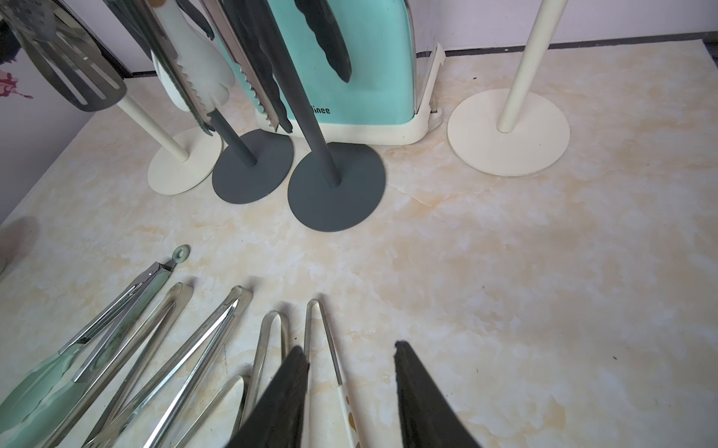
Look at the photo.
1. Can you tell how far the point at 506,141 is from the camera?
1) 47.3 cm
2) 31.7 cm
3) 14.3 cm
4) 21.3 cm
2) 31.7 cm
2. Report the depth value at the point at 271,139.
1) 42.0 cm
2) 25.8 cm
1) 42.0 cm
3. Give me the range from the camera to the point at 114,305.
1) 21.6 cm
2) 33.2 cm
2) 33.2 cm
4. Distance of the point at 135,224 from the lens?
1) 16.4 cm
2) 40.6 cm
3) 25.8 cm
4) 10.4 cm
2) 40.6 cm
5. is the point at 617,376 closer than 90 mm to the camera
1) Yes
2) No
2) No
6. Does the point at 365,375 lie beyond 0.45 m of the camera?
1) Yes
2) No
2) No
